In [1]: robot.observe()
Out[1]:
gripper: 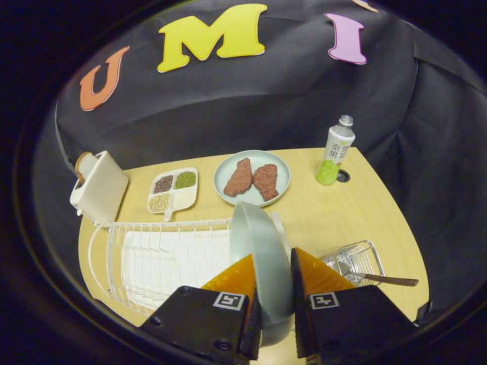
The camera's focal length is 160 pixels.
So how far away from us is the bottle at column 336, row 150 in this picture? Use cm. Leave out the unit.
30.2

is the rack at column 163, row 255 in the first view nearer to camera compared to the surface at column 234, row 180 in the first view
Yes

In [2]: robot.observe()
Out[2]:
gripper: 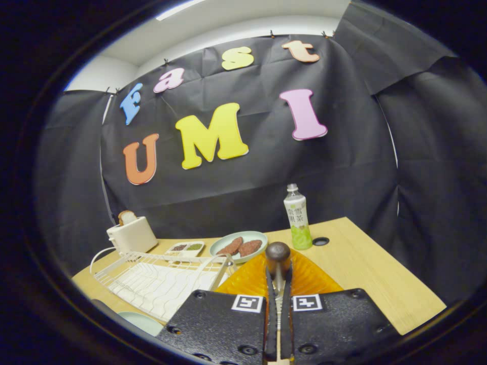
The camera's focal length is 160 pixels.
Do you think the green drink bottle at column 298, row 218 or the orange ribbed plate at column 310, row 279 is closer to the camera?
orange ribbed plate

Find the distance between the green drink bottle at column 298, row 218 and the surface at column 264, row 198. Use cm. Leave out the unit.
31.5

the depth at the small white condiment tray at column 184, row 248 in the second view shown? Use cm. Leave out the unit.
57.0

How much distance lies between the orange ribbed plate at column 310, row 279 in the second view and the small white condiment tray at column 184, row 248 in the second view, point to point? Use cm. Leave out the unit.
60.7

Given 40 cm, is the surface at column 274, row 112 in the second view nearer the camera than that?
No

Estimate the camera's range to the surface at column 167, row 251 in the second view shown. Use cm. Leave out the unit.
55.2

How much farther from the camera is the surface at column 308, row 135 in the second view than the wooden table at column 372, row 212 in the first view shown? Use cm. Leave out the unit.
33.0

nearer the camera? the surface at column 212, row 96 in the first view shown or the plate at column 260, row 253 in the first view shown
plate at column 260, row 253 in the first view shown

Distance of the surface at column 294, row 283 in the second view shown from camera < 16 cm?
Yes

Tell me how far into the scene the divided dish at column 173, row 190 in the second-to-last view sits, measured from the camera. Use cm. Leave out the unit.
45.6

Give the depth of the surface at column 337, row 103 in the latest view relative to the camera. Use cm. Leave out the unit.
60.0

